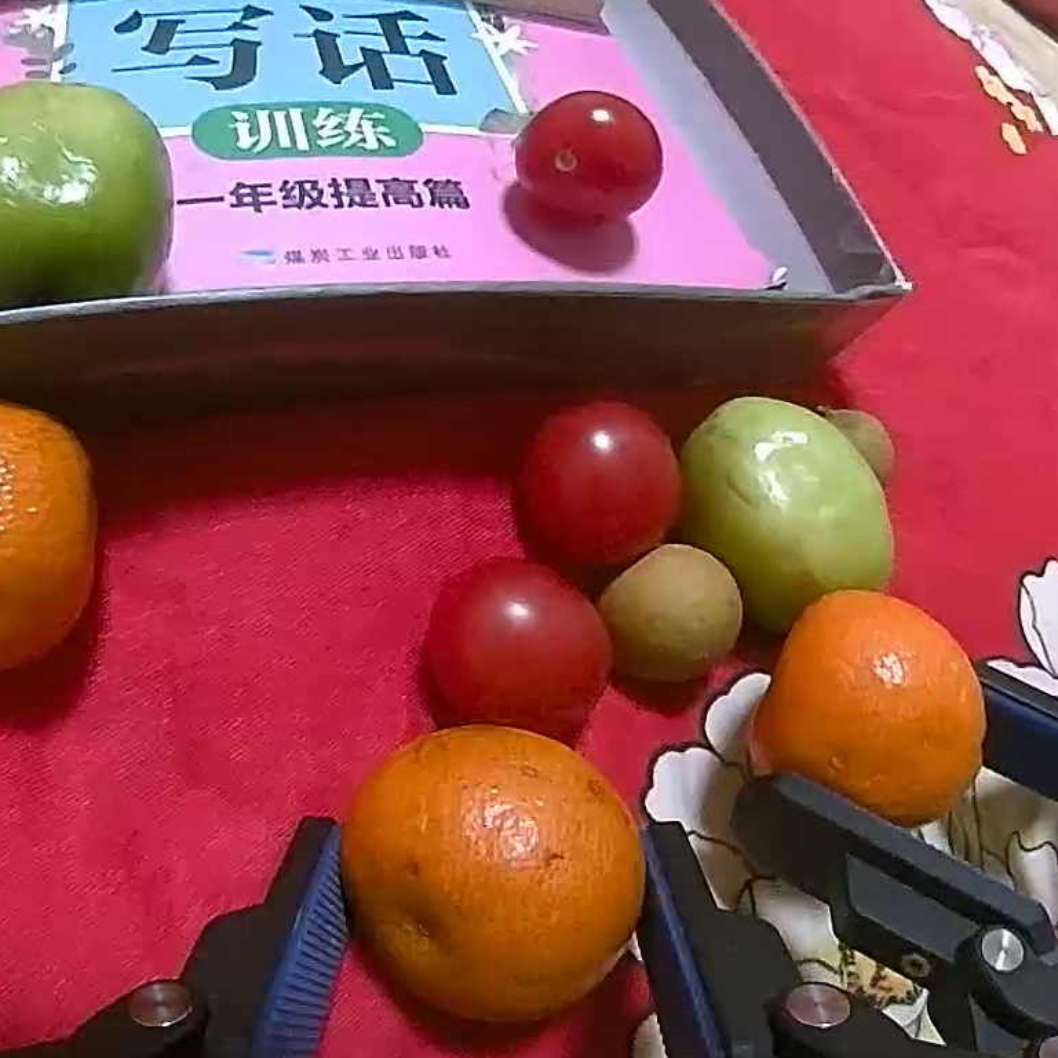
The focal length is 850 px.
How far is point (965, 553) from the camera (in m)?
0.19
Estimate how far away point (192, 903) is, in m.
0.12
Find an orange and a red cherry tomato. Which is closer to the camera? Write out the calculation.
Orange: at (489, 853), depth ≈ 10.0 cm
Red cherry tomato: at (513, 642), depth ≈ 13.0 cm
Depths: 10.0 < 13.0
Closer to the camera: orange
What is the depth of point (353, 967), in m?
0.12
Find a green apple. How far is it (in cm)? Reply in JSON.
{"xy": [46, 194], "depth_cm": 9.6}
